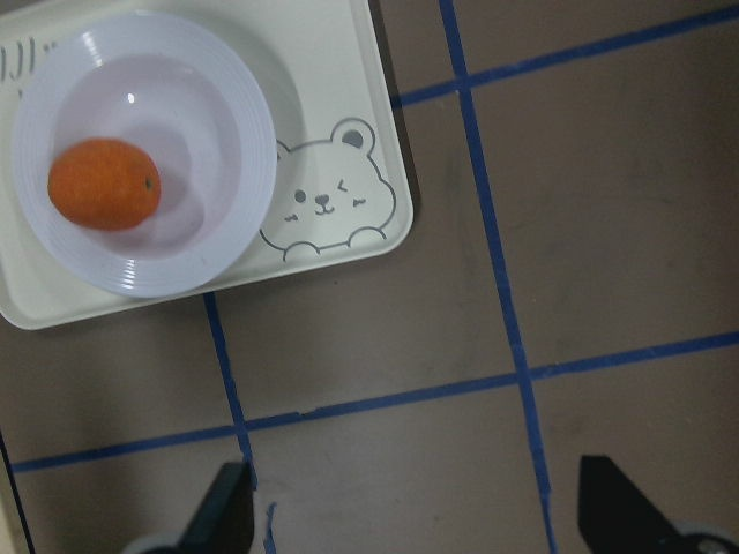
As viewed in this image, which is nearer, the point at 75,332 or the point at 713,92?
the point at 713,92

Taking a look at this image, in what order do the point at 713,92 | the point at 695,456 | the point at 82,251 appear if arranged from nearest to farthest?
the point at 713,92 < the point at 695,456 < the point at 82,251

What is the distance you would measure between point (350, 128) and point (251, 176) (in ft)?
0.295

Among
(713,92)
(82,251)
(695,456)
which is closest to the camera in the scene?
(713,92)

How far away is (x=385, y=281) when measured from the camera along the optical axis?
0.433 metres

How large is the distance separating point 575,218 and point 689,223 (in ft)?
0.274

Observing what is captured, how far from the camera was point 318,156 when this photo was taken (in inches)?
16.87

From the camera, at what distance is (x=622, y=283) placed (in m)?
0.412

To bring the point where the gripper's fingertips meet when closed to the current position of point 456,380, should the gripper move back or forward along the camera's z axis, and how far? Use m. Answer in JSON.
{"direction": "forward", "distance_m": 0.275}

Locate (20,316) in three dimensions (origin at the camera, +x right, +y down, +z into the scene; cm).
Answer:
(-31.5, 3.8, 47.0)

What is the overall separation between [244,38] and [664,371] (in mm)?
423

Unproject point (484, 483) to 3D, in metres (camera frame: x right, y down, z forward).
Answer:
(0.089, 0.173, 0.441)

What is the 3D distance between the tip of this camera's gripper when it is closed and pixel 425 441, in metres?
0.295

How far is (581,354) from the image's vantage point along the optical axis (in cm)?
42.1

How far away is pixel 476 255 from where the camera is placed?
42.3 centimetres

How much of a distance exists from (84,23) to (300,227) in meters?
0.248

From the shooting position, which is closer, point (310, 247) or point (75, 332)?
point (310, 247)

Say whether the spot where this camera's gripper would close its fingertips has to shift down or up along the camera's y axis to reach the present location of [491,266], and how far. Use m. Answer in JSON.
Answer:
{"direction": "up", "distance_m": 0.066}

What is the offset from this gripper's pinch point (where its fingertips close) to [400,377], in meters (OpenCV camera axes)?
(0.009, 0.026, 0.280)

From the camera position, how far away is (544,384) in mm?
427

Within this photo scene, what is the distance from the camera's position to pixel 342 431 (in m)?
0.448

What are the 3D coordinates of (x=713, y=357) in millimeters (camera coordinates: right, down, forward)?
(259, 65, 409)

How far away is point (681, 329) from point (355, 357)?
25.6 centimetres

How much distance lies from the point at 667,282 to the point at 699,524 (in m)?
0.198

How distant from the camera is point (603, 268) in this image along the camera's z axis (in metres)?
0.412

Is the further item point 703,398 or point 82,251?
point 82,251

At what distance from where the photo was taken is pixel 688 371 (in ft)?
1.353
